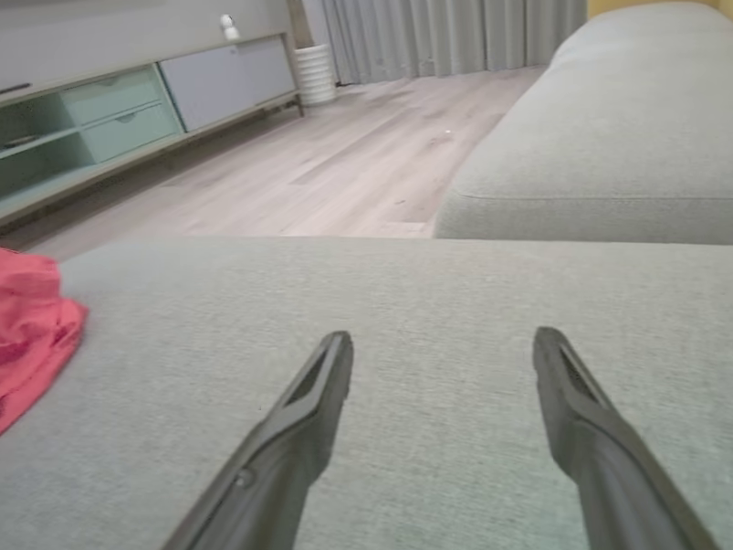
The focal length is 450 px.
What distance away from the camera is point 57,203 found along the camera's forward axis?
2.299 m

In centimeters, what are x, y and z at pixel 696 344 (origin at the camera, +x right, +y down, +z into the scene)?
(15.0, 3.1, 18.3)

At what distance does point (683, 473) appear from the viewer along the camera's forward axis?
134 millimetres

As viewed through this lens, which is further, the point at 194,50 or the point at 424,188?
the point at 194,50

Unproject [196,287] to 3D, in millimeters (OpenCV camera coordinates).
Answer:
(-127, 10, 363)

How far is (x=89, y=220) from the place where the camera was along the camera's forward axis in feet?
6.647

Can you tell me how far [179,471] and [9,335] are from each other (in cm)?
19.3

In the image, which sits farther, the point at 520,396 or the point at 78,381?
the point at 78,381

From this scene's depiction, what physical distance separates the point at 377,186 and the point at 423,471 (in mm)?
1536

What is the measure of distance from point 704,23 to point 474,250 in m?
1.571

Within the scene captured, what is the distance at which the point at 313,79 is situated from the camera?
10.794 ft

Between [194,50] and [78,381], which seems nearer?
[78,381]

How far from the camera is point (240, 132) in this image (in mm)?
3065

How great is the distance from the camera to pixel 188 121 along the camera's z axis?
2.386 meters

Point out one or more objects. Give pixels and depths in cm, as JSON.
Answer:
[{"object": "low cabinet", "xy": [63, 125], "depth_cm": 197.6}]

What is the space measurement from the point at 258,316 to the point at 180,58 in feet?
7.930

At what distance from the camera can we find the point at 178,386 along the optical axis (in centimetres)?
25.3

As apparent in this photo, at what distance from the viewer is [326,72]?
10.917 ft
